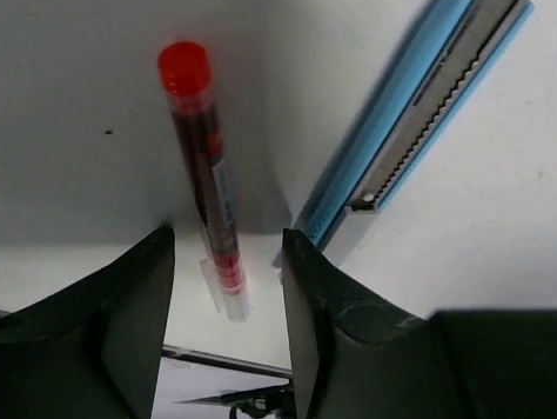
[INFO] distance from camera to point (60, 264): 6.1 inches.
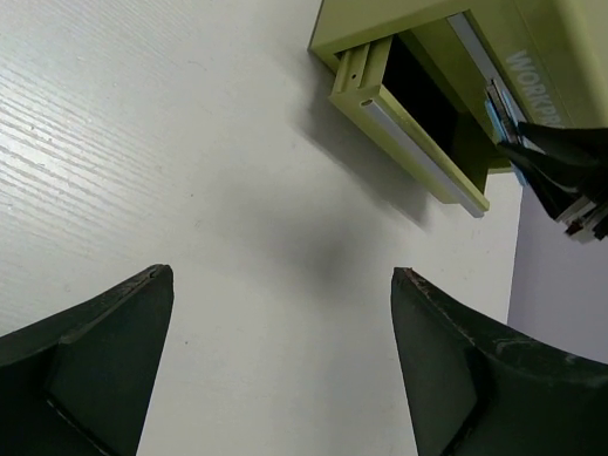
[INFO] distance from camera to point (128, 430): 4.4 inches.
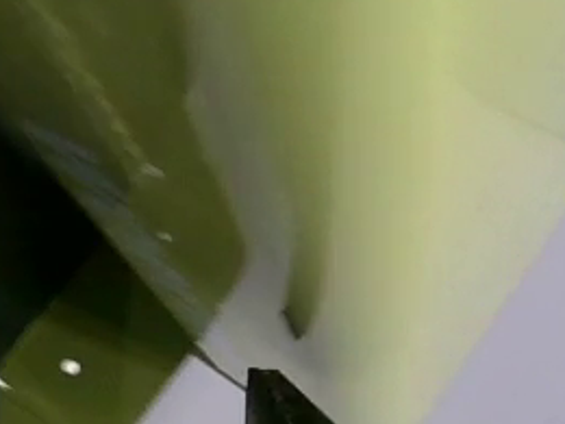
[INFO] distance from camera to point (270, 375): 5.4 inches.
